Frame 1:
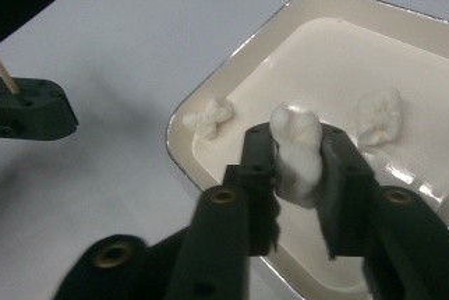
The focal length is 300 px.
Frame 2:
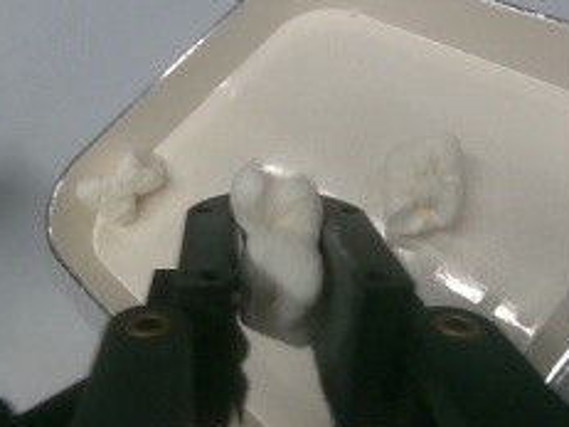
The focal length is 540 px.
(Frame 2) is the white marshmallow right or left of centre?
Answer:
right
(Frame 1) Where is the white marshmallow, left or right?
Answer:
right
